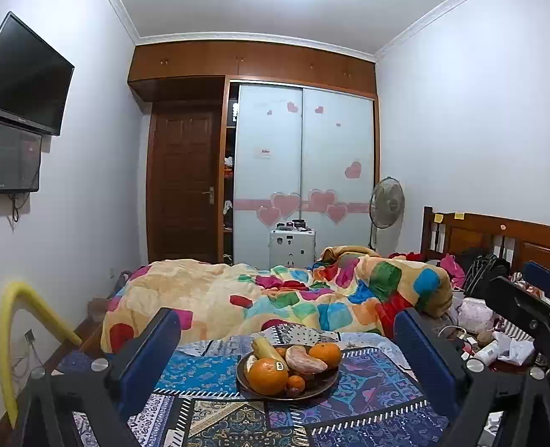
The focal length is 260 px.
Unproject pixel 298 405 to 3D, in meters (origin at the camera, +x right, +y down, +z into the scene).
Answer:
(0.036, 0.302, 0.352)

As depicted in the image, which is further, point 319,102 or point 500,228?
point 319,102

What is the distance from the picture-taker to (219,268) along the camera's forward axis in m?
1.20

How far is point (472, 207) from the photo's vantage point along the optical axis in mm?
1278

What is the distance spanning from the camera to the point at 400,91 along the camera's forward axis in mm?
1972

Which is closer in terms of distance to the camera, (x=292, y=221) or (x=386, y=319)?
(x=386, y=319)

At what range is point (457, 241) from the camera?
1.40m

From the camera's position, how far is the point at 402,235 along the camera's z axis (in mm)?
2076

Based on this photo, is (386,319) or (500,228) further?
(500,228)

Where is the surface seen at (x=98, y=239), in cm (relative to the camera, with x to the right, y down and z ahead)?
(-142.4, 11.2, 172.1)

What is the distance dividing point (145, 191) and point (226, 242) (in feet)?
4.03

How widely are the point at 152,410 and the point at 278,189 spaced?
2.15 m

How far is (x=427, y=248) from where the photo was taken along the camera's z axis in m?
1.71

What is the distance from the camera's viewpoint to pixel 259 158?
7.585 feet

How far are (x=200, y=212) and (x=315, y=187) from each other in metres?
1.30

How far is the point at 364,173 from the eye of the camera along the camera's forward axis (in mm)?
2447

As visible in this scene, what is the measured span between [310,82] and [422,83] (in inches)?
42.34

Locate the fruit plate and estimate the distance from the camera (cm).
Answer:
(287, 390), 35.7 cm
